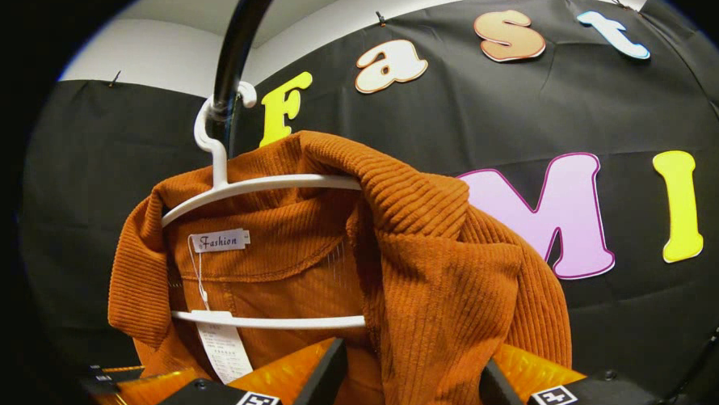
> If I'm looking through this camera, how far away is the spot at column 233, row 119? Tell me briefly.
Roughly 106.8 cm from the viewpoint.
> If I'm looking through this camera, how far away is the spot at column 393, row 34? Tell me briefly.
Roughly 70.3 cm from the viewpoint.
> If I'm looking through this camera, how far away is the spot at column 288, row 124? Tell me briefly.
Roughly 84.6 cm from the viewpoint.
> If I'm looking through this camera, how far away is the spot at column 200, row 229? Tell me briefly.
Roughly 16.6 cm from the viewpoint.
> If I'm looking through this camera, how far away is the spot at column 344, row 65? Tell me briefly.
Roughly 77.2 cm from the viewpoint.
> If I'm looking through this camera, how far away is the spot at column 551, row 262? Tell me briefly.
Roughly 40.0 cm from the viewpoint.
